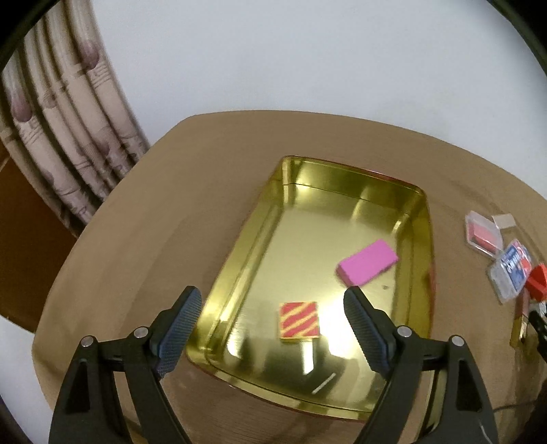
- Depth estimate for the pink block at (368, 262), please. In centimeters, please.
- 19.7 cm.
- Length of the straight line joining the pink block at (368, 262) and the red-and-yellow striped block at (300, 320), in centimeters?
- 9.5 cm.
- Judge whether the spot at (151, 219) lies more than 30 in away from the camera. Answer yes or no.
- No.
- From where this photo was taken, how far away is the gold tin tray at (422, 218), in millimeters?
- 195 mm.
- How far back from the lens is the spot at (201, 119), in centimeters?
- 49.8 cm.
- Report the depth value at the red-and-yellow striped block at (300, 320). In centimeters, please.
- 15.1 cm.
